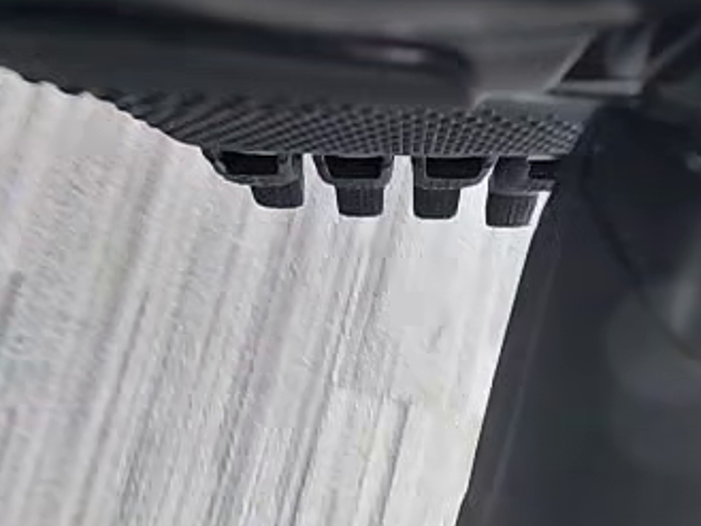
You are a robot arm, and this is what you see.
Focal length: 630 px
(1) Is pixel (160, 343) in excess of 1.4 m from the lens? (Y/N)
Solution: N
